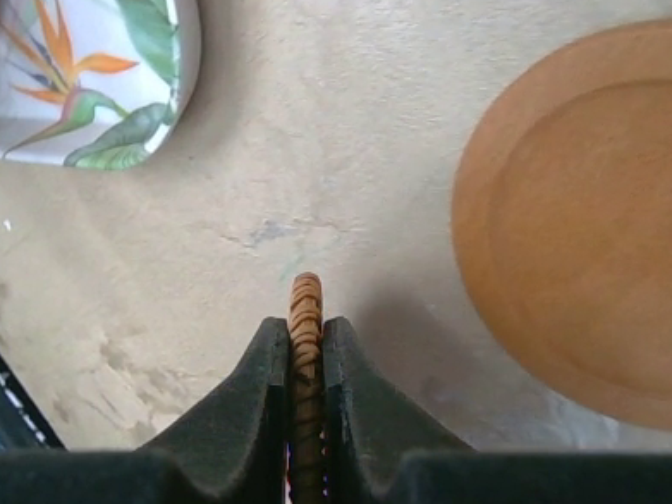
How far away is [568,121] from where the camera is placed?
141 millimetres

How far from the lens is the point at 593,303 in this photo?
0.15 m

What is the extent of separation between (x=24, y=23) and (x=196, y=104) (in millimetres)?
80

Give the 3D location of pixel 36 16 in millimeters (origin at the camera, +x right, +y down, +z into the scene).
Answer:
(-104, -82, 229)

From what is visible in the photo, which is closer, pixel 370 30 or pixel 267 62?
pixel 370 30

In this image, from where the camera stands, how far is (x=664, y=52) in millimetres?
126

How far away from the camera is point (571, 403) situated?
173 millimetres

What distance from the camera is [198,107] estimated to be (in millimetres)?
209

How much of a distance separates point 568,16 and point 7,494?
13.8 cm

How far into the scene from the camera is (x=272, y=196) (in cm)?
20.6

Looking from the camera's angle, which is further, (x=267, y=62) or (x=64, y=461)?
(x=267, y=62)

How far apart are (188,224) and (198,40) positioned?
68 mm

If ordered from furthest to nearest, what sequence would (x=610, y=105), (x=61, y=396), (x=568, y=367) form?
(x=61, y=396) → (x=568, y=367) → (x=610, y=105)

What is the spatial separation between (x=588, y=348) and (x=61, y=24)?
0.19 m

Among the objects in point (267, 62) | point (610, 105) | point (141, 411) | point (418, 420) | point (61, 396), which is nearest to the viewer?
point (418, 420)

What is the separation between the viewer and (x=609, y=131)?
0.14 m

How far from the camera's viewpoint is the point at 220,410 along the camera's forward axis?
9.2 cm

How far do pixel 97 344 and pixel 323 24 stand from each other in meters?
0.20

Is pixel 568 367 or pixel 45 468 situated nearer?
pixel 45 468

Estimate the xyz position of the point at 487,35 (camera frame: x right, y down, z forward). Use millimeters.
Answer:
(33, -48, 150)

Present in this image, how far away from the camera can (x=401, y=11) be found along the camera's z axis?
160 mm

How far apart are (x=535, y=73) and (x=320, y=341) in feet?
0.23

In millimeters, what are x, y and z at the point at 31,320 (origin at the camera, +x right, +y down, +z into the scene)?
(-153, 35, 333)
